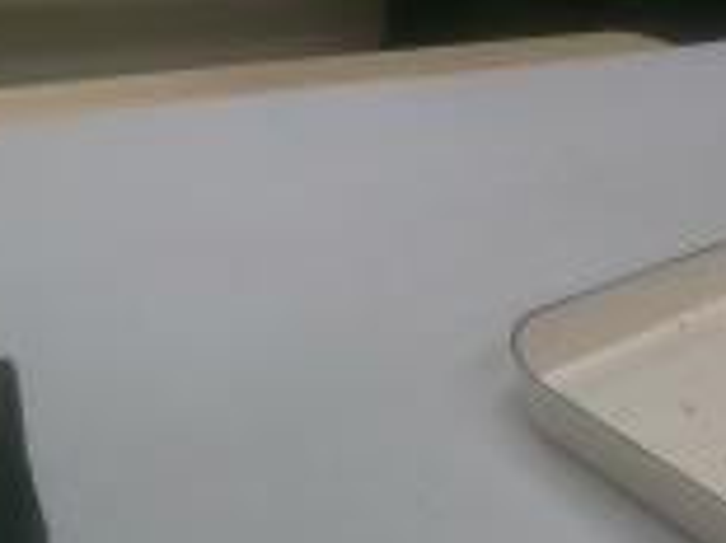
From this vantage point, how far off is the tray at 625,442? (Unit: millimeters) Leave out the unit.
230
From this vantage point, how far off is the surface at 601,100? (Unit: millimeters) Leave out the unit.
535
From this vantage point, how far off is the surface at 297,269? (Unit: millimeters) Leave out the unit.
330
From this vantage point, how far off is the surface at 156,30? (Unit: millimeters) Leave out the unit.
1652
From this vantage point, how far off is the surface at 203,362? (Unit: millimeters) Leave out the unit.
276
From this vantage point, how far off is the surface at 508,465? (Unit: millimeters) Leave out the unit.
249
